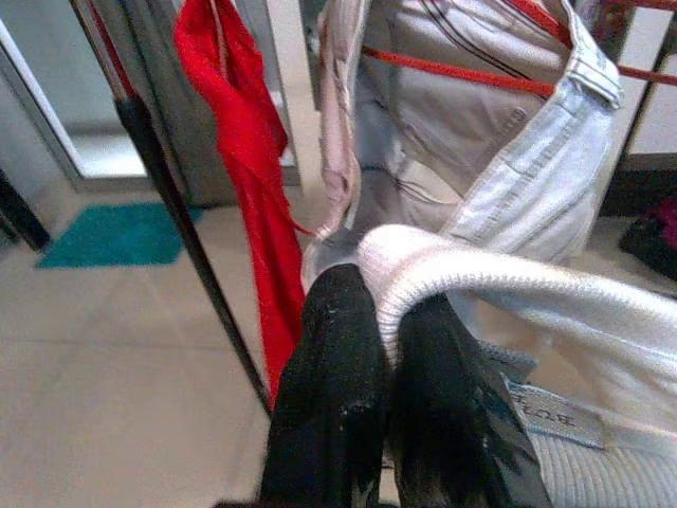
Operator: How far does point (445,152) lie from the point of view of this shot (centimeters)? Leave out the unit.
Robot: 44.2
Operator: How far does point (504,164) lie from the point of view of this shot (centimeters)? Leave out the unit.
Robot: 28.8
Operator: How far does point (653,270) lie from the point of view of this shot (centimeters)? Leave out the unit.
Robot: 109.5
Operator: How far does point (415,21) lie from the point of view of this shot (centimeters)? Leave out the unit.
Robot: 36.7
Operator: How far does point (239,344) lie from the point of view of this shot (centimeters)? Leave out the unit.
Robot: 70.1
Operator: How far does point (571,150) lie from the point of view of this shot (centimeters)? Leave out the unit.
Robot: 29.1
